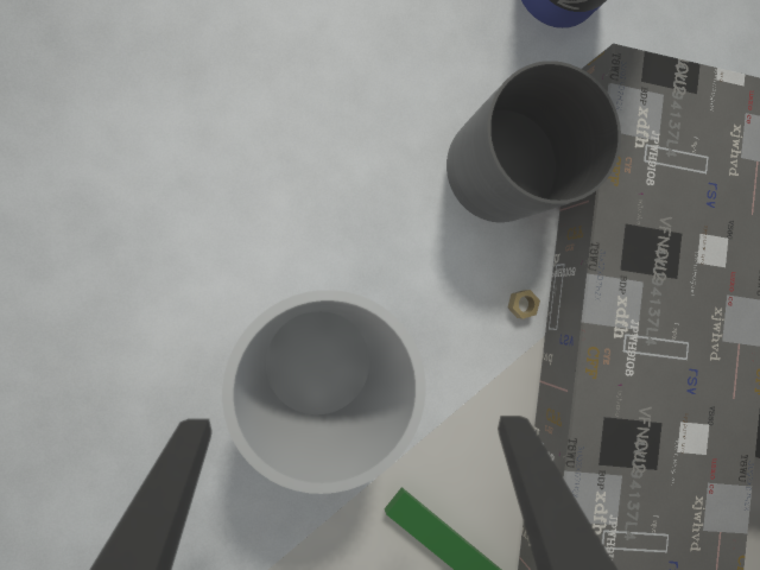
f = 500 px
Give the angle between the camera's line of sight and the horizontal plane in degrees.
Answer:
81°
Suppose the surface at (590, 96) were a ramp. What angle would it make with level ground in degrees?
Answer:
90°
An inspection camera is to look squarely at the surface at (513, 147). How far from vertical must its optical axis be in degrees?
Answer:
0°
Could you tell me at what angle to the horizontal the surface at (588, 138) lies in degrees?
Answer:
90°
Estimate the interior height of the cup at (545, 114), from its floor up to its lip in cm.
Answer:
4.8cm
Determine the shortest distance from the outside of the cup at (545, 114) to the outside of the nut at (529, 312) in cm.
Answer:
3.5cm
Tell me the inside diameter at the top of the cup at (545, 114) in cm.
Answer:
5.4cm
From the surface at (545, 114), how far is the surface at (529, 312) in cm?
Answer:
9.5cm
